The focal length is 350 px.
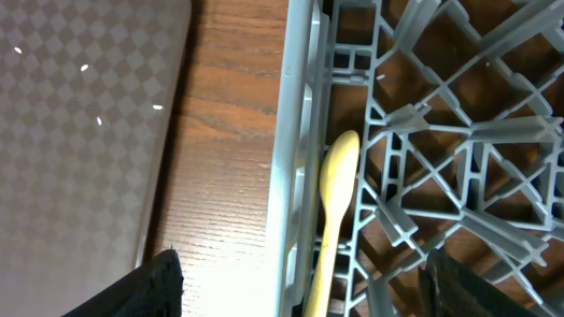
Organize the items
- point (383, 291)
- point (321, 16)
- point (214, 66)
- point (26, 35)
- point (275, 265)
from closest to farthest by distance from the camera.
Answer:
point (275, 265)
point (321, 16)
point (383, 291)
point (214, 66)
point (26, 35)

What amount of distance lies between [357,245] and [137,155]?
0.567 ft

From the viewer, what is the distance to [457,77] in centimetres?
22.3

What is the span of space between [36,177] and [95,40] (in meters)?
0.118

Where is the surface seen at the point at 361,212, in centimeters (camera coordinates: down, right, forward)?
(3.5, 5.1, 22.4)

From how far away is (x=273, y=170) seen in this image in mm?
149

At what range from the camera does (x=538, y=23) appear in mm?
147

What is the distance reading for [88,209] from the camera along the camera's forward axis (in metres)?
0.274

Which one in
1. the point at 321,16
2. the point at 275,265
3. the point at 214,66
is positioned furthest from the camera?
the point at 214,66

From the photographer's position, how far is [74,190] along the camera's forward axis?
276mm

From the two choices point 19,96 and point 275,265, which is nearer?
point 275,265

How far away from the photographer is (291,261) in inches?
6.82

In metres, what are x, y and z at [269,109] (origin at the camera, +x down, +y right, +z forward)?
(-0.035, -0.008, 0.250)

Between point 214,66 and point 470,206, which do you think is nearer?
point 470,206

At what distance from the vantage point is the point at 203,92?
0.847 ft

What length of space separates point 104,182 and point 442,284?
254 millimetres

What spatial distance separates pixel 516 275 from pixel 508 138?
0.327ft

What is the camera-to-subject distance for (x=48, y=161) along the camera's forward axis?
0.914 feet

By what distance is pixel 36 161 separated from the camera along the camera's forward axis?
0.920ft

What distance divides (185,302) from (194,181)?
92 millimetres

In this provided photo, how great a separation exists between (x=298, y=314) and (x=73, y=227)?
0.614 feet

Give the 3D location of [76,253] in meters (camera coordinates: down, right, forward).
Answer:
(0.073, -0.159, 0.278)

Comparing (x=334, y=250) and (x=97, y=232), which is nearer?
(x=334, y=250)
